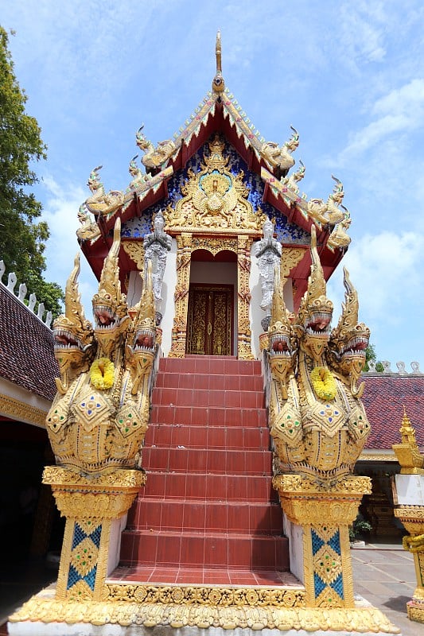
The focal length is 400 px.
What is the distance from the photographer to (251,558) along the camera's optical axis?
12.4 feet

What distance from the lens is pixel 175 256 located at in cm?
835

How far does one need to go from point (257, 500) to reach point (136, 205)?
607cm

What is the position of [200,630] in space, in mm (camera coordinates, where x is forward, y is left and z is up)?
(2865, 85, -2232)

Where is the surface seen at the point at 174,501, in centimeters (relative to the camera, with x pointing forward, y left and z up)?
(419, 39, -191)

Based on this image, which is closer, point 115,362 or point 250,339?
point 115,362

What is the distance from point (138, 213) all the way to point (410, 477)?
21.8 ft

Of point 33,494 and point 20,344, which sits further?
point 33,494

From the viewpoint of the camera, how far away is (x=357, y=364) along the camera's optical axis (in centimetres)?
367

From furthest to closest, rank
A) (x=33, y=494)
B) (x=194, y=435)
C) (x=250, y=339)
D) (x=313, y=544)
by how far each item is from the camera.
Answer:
(x=33, y=494), (x=250, y=339), (x=194, y=435), (x=313, y=544)

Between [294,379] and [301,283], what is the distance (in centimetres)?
610

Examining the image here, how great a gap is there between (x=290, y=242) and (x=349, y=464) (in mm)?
5726

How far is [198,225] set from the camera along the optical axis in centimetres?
846

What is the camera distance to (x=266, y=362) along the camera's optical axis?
5.43 metres

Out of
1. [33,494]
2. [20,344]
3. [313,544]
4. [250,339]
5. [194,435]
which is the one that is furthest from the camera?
[33,494]

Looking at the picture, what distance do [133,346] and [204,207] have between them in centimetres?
548

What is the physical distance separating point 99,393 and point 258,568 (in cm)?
220

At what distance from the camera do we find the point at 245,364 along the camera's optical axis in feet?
22.0

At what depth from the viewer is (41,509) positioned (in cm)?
767

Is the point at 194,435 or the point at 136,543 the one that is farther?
the point at 194,435

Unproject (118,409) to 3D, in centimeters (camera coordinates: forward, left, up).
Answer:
(343, 80, -78)

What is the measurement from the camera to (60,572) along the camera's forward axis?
3.17 m

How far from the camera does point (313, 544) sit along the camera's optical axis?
10.7 feet
